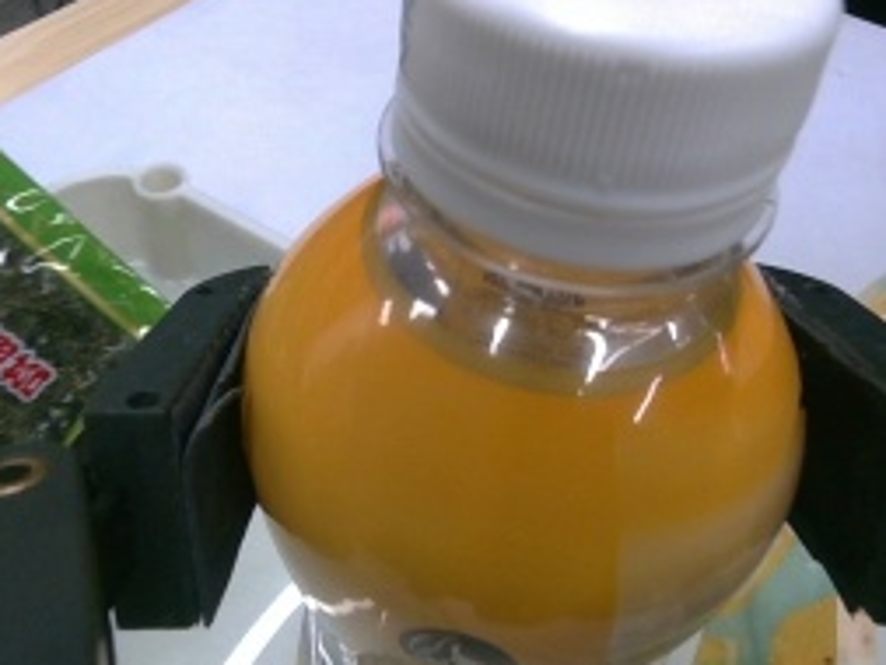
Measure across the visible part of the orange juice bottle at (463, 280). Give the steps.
Actual size: about 5.1 cm
Opposite edges: (287, 265), (775, 308)
Size in the image = sqrt((775 - 287)^2 + (308 - 265)^2) = 490 px
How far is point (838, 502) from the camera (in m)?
0.08
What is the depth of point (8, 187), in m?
0.20
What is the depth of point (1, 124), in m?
0.29
